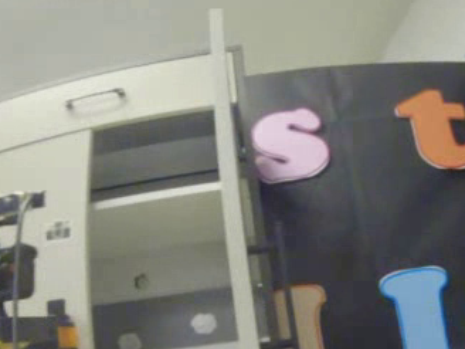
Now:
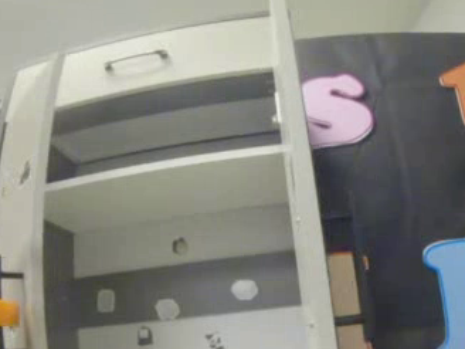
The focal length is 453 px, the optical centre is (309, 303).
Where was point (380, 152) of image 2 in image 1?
[337, 185]
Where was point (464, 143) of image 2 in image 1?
[419, 173]
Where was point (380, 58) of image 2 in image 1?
[337, 91]
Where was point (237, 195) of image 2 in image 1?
[196, 230]
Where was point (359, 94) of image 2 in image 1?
[316, 127]
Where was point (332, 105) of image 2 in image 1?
[289, 140]
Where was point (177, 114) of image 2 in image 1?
[135, 151]
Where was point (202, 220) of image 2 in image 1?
[162, 255]
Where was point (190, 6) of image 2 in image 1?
[160, 40]
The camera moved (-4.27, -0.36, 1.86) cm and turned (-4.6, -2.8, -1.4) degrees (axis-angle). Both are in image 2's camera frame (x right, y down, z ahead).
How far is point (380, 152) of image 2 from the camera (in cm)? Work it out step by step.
Match in image 1: (337, 185)
Lens distortion: too large to triangulate
Estimated depth ≈ 100.4 cm
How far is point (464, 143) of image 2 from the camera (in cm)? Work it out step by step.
Match in image 1: (419, 173)
Lens distortion: too large to triangulate
Estimated depth ≈ 98.8 cm
